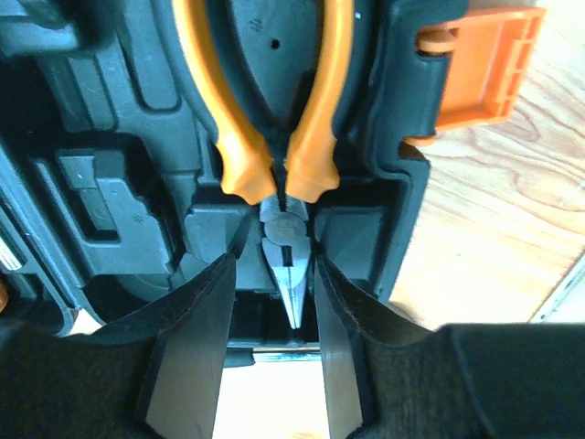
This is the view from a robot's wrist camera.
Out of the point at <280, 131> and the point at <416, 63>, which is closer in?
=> Checking the point at <280, 131> against the point at <416, 63>, the one with less depth is the point at <416, 63>.
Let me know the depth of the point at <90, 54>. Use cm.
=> The camera depth at the point at <90, 54> is 12.0 centimeters.
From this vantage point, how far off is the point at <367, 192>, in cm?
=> As far as I can tell, the point at <367, 192> is 13.8 centimeters from the camera.
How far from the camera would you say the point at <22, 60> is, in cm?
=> Measured from the camera, the point at <22, 60> is 11.9 centimeters away.
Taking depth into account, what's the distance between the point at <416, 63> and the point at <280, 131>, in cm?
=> The 3D distance between the point at <416, 63> and the point at <280, 131> comes to 4.8 centimeters.
